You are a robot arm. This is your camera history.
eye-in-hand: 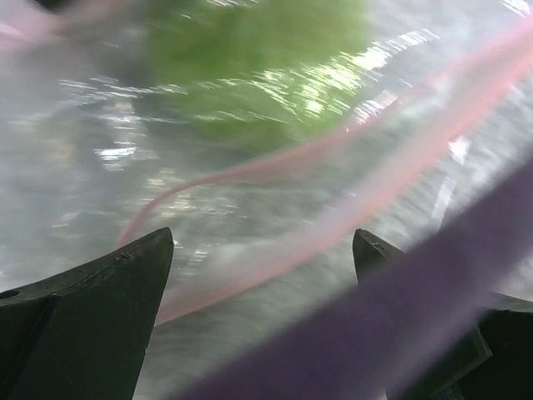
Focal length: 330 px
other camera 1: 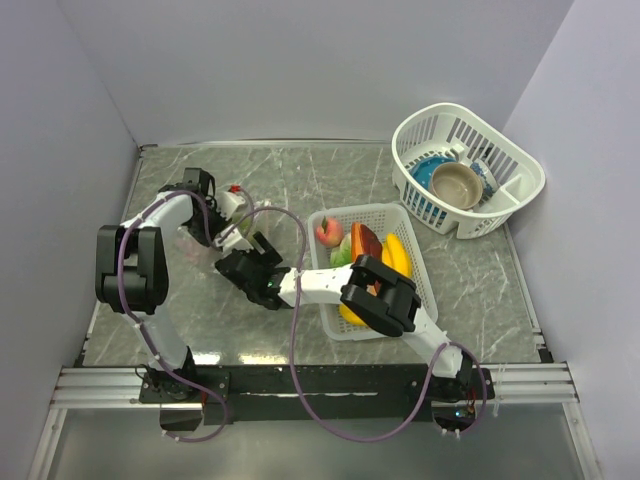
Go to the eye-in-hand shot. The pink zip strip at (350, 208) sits two hundred three millimetres from the camera.
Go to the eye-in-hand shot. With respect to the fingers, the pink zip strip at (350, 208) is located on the right.
